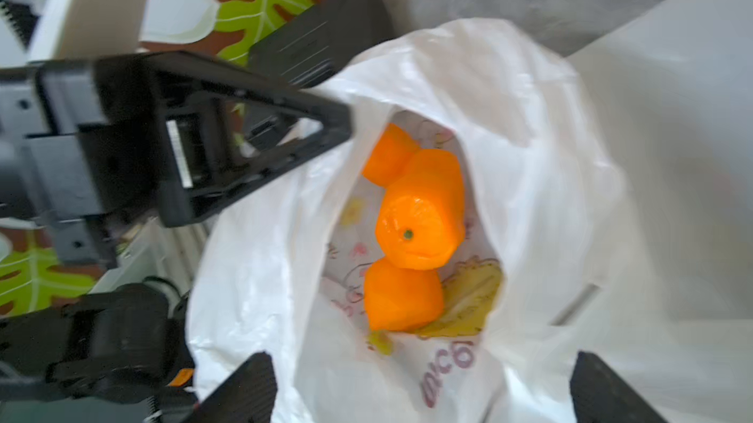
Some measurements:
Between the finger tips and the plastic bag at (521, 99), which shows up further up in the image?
The plastic bag at (521, 99) is further up in the image.
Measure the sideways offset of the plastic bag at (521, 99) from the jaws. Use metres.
About 0.05 m to the right.
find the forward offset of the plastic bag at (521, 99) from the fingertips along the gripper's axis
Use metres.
Roughly 0.11 m.
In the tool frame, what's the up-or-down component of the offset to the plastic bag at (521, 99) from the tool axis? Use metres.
Move 0.04 m up.
